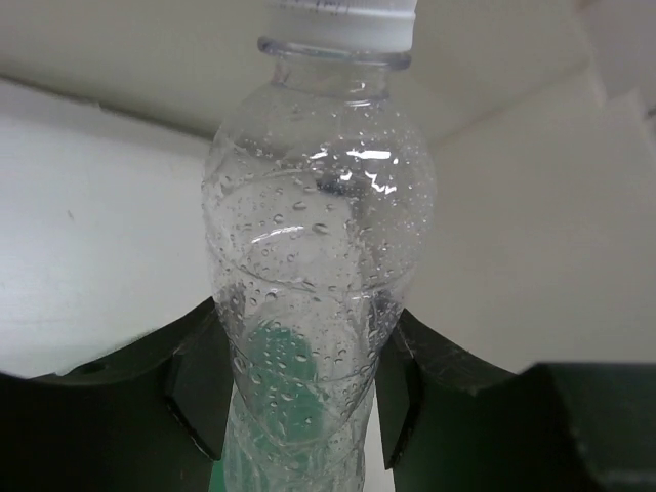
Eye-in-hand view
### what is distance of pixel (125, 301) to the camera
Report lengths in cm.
54.0 cm.

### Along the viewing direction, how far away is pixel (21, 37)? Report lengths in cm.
45.6 cm.

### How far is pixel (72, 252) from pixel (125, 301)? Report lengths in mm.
91 mm.

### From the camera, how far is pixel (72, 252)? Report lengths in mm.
510 mm.

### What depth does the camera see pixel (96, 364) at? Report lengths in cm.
7.7 cm.

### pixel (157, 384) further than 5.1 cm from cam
Yes.

